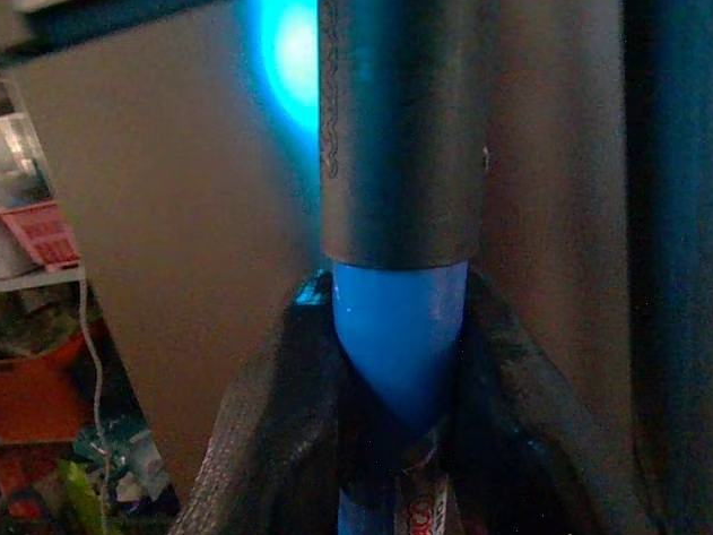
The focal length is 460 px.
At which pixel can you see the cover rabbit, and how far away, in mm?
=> This photo doesn't show any cover rabbit.
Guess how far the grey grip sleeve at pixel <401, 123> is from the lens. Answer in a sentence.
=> I'd say 56 mm.
